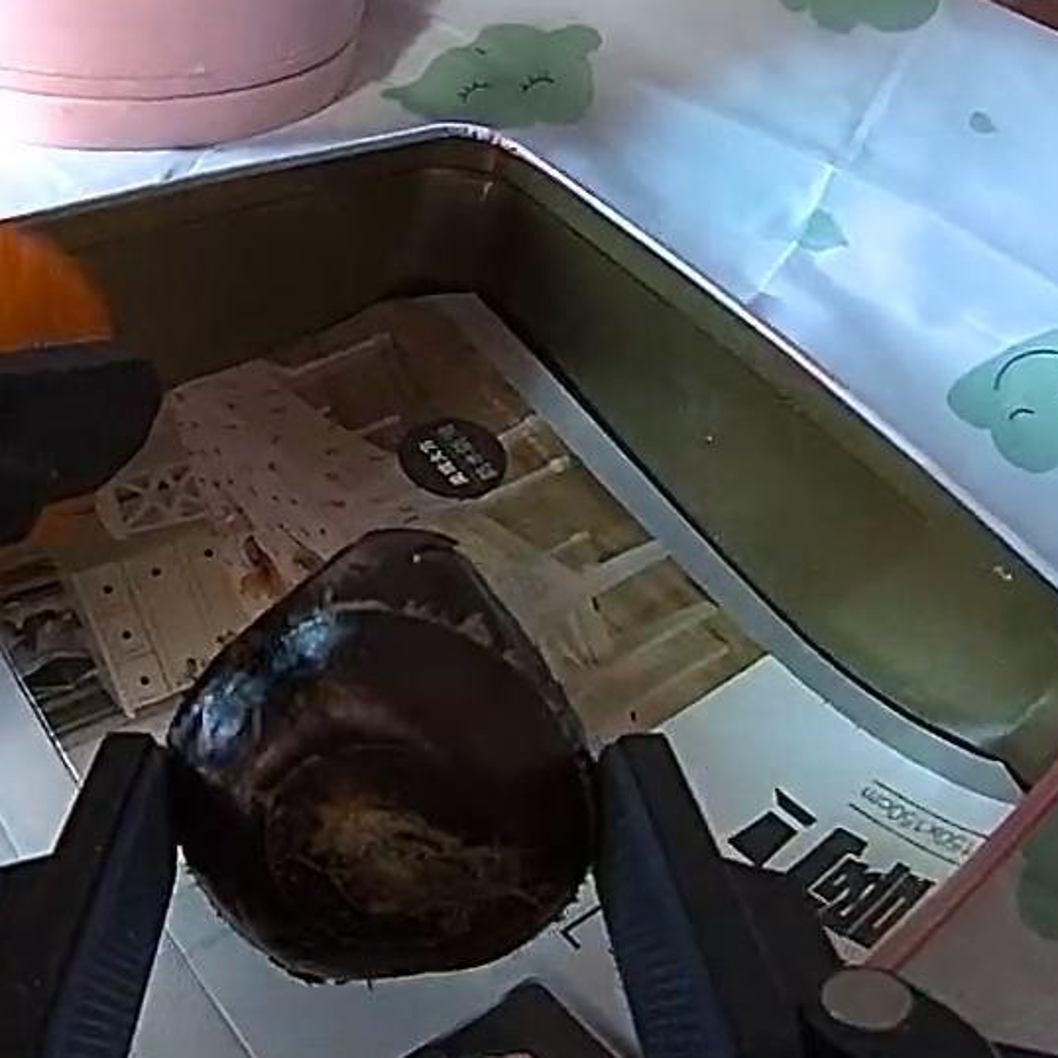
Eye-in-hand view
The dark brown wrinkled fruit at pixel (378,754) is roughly 4 centimetres across.
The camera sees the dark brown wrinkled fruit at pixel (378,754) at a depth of 11 centimetres.
